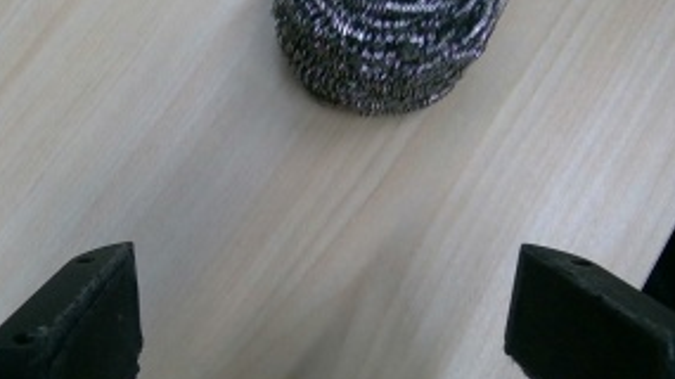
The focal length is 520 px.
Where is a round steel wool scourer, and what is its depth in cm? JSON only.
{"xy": [384, 22], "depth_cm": 11.9}
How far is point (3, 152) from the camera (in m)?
0.153
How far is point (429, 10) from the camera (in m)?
0.117
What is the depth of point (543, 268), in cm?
8.8
